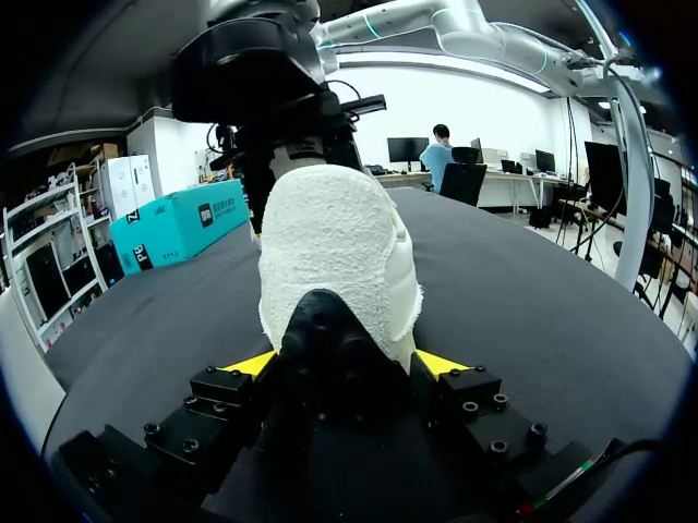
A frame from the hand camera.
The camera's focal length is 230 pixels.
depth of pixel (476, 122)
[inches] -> Relative to the camera, pixel (476, 122) sits at a depth of 105.1 inches.
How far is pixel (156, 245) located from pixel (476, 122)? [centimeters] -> distance from pixel (156, 245) to pixel (476, 122) is roughly 402.6 centimeters
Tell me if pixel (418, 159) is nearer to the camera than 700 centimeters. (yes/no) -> Yes.
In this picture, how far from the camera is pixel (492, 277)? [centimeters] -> From the viewpoint of this photo, pixel (492, 277) is 20.8 centimeters away.
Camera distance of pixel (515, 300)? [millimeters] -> From the lens, pixel (515, 300) is about 167 millimeters away.
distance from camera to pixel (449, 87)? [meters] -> The distance between the lens and pixel (449, 87) is 2.457 meters.
